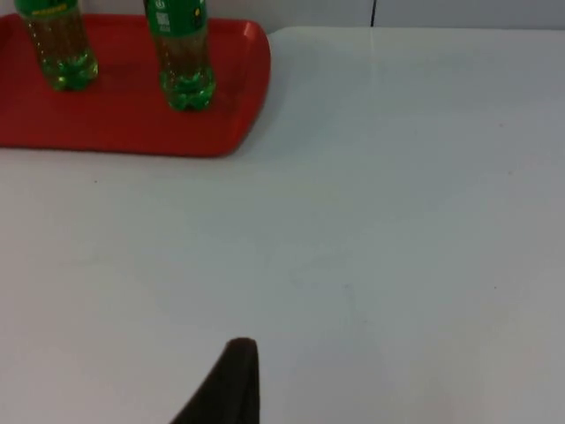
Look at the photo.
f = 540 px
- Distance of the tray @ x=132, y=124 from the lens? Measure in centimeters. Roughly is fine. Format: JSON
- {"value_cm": 60}
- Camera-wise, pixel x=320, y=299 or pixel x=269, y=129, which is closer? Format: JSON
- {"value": "pixel x=320, y=299"}
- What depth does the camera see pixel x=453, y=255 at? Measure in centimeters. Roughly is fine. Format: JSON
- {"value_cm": 48}
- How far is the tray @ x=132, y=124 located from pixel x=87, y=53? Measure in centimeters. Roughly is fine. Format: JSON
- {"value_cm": 11}
